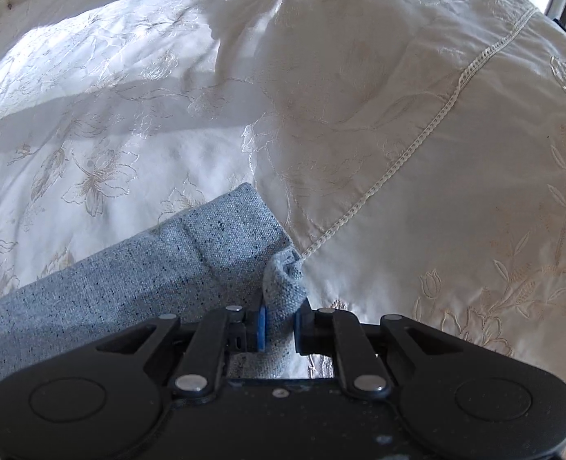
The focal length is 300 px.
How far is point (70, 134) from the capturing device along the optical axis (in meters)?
0.266

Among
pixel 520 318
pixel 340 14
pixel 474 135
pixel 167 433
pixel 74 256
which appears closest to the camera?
pixel 167 433

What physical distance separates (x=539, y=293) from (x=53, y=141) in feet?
1.517

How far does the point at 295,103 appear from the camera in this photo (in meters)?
0.269

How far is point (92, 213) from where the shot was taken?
221mm

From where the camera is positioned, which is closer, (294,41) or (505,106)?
(505,106)

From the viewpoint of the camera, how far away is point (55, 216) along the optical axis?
0.218 m

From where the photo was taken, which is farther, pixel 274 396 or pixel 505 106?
pixel 505 106

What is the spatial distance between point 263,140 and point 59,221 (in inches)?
7.82

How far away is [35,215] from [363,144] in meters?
0.300

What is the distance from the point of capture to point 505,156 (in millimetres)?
157

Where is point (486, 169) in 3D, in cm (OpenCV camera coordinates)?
(13.5, -3.9, 16.6)

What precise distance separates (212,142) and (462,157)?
203mm

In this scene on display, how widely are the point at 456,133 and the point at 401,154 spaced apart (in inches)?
1.77

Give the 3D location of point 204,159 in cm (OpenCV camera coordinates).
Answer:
(-6.7, -6.0, 24.7)

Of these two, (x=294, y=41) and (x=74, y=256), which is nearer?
(x=74, y=256)

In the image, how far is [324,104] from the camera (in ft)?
0.842

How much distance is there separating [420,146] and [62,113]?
39.5 centimetres

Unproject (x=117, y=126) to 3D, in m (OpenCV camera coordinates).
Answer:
(-0.172, -0.107, 0.270)

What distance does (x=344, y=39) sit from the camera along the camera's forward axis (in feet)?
0.833

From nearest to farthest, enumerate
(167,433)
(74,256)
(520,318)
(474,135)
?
1. (167,433)
2. (520,318)
3. (474,135)
4. (74,256)

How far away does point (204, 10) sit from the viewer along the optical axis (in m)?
0.399

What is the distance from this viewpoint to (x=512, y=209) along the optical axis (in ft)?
0.500
